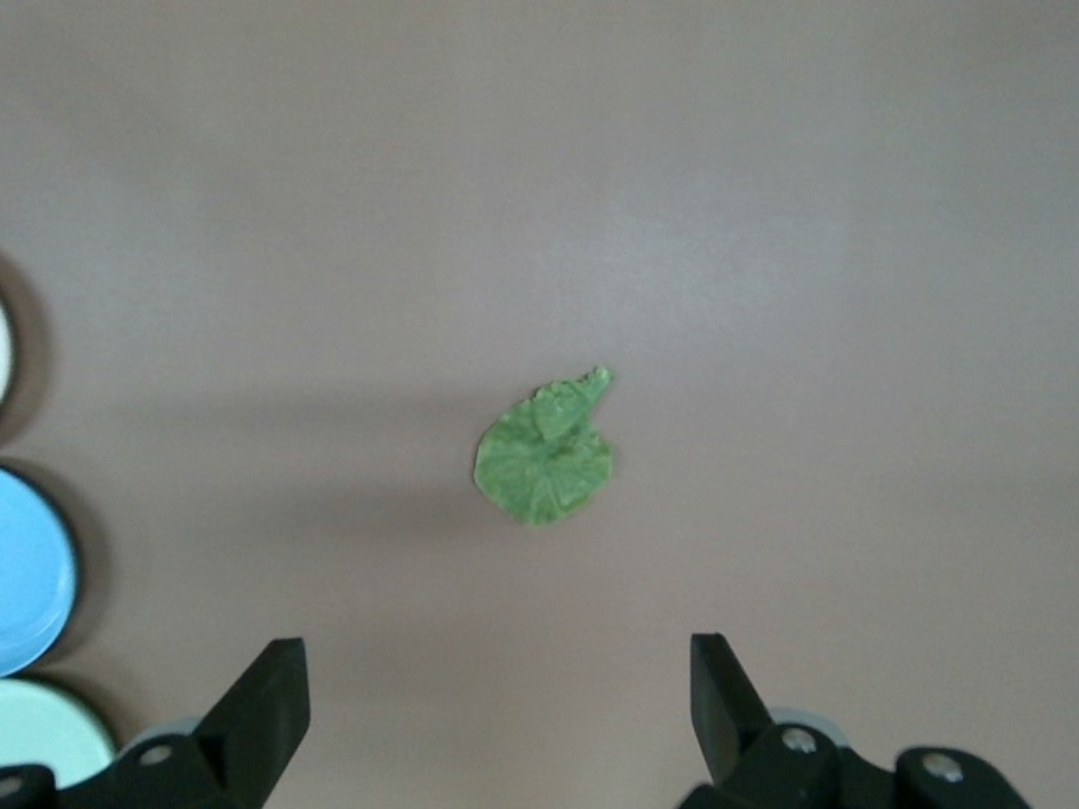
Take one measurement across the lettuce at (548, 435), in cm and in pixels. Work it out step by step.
True size ≈ 10.1 cm
Endpoints: (524, 400), (591, 497)
Size in pixels = sqrt((591 - 524)^2 + (497 - 400)^2) = 118 px
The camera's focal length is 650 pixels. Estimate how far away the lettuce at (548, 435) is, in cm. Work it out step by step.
Depth = focal length * true size / size in pixels = 650 * 10.1 / 118 = 55.6 cm
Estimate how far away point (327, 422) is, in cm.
56.8
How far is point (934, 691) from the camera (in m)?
0.587
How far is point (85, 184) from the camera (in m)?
0.547
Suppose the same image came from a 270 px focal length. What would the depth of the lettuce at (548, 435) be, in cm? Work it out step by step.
Depth = focal length * true size / size in pixels = 270 * 10.1 / 118 = 23.1 cm
